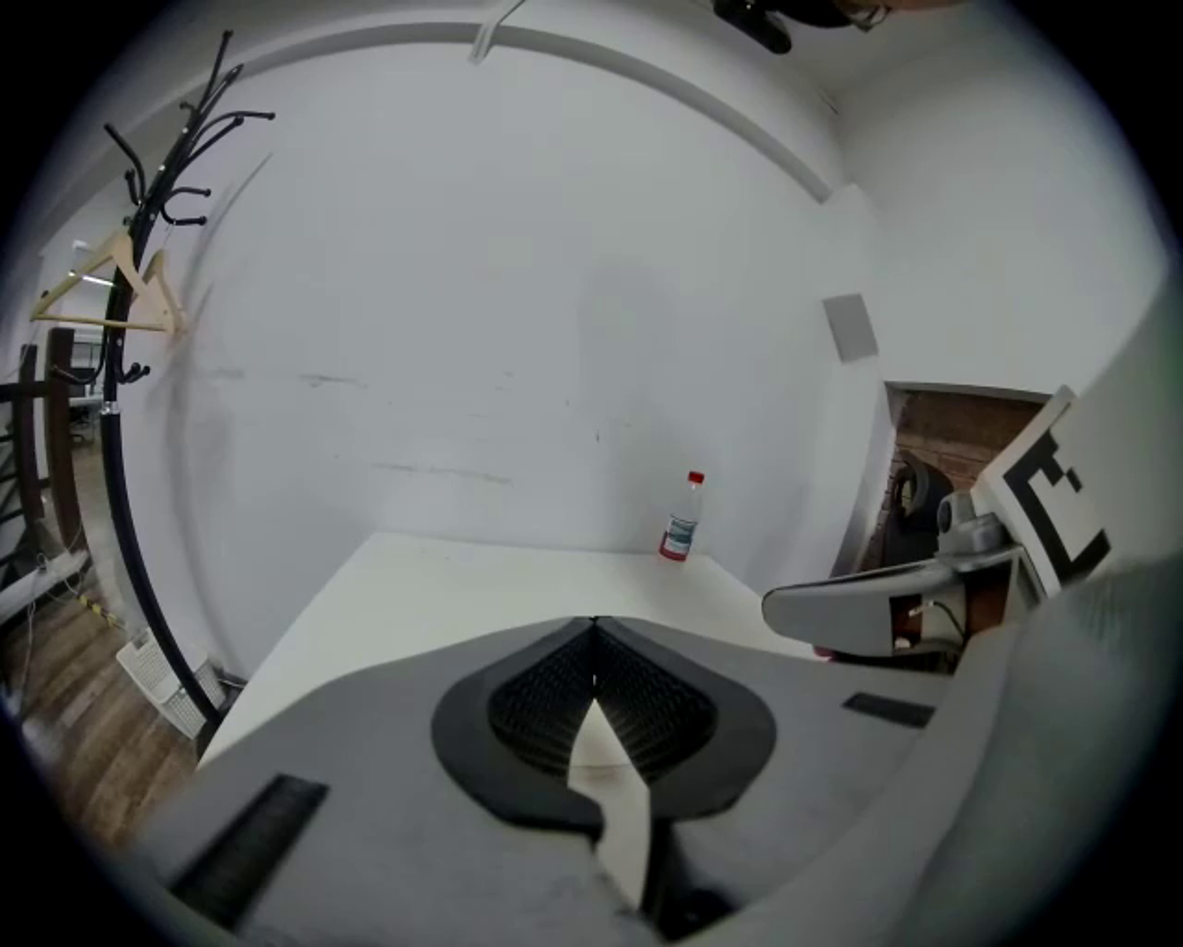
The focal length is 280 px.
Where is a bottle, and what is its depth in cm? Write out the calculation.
Pixel: (688, 511)
Edges: (671, 559), (699, 473)
Size in the image = sqrt((699 - 671)^2 + (559 - 473)^2) = 90 px
Actual size ≈ 19.5 cm
Distance = focal length * actual size / size in the image = 280 * 19.5 / 90 = 60.7 cm
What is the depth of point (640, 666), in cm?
7.3
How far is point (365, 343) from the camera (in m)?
0.422
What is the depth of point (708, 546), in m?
0.736
